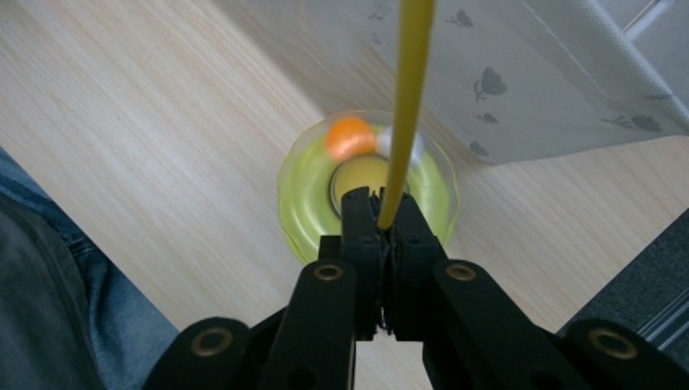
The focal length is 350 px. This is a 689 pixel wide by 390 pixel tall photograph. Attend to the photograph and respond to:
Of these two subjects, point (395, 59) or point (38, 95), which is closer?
point (395, 59)

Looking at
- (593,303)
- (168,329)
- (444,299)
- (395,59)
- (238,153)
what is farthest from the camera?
(593,303)

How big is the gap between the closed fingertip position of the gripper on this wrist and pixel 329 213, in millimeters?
52

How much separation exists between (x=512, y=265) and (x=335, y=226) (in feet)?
0.79

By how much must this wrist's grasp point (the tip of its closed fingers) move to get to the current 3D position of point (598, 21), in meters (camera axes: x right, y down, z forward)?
(0.089, -0.073, 0.023)

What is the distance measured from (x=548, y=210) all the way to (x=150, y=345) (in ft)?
1.37

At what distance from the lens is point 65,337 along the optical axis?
0.34 metres

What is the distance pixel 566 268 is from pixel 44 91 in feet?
1.70

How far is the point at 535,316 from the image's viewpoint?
13.04 inches

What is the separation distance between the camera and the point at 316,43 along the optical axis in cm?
32.9

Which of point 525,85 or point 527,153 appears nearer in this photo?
point 525,85

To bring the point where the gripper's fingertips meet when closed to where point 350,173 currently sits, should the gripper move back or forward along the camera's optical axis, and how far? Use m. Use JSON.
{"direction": "forward", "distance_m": 0.049}

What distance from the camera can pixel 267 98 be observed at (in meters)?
0.33

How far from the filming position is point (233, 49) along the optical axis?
32.9 centimetres

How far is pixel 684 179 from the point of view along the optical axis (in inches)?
13.02

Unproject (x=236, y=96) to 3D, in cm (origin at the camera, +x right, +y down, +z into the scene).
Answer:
(-10.0, -9.2, 32.9)

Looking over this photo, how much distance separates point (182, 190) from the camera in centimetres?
33.0

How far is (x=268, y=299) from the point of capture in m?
0.33

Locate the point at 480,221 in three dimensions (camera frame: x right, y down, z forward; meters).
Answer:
(0.128, 0.025, 0.330)

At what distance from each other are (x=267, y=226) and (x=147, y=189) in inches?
4.66

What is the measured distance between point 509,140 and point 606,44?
0.405ft

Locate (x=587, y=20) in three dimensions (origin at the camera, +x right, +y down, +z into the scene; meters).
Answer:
(0.096, -0.069, 0.138)

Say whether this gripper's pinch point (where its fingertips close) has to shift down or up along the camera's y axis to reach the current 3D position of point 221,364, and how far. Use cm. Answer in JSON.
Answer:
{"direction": "down", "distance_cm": 1.9}

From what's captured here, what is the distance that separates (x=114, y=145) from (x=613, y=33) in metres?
0.37

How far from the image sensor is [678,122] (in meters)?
0.14

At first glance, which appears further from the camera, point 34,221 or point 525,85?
point 34,221

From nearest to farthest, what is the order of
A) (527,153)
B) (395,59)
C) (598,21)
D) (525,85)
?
(598,21) < (525,85) < (527,153) < (395,59)
